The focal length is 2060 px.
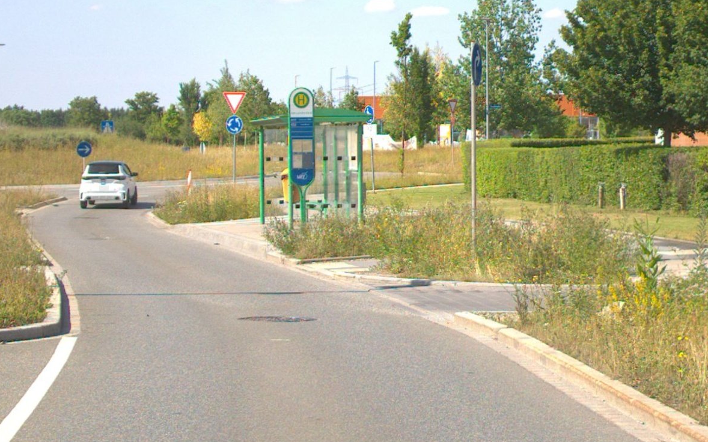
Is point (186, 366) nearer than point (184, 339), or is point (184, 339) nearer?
point (186, 366)

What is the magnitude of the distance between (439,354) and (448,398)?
3225 millimetres

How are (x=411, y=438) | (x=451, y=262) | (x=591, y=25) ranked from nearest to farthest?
(x=411, y=438), (x=451, y=262), (x=591, y=25)

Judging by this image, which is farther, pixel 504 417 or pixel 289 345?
pixel 289 345

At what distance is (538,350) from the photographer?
54.9ft

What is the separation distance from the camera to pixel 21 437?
1152cm

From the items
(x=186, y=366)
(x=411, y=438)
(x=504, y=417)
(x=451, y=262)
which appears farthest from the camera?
(x=451, y=262)

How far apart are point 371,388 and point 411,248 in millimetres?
14346

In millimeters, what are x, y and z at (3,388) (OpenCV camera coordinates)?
(-2356, 1118, 13979)

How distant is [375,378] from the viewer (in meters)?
14.8

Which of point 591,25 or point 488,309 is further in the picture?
point 591,25

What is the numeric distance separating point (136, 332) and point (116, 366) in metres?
3.00

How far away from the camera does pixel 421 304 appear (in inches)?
899

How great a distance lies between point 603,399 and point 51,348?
5.31 m

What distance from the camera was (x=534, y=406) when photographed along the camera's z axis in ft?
43.2

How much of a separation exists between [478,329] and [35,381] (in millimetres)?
5726

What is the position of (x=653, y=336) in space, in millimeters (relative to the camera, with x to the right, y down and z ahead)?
(2141, 823, 14665)

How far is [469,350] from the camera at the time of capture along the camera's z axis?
1700cm

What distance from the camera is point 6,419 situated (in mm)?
12303

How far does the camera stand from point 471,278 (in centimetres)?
2646

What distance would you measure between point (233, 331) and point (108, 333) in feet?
3.72

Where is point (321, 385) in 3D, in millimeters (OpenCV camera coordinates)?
(-220, 1125, 14197)

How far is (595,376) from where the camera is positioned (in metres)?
14.1
